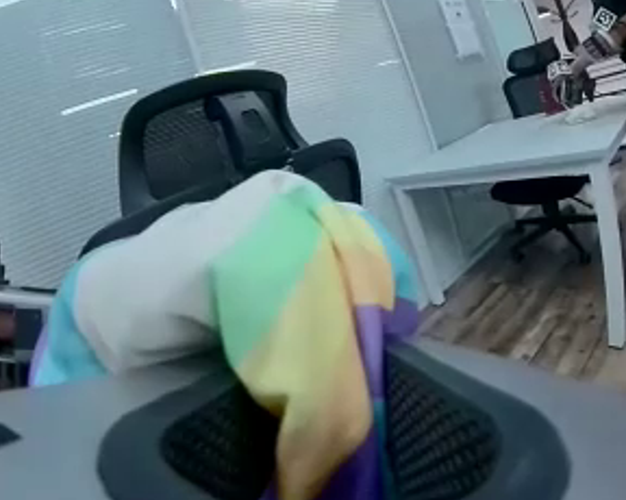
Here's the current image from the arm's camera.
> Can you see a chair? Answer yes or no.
yes
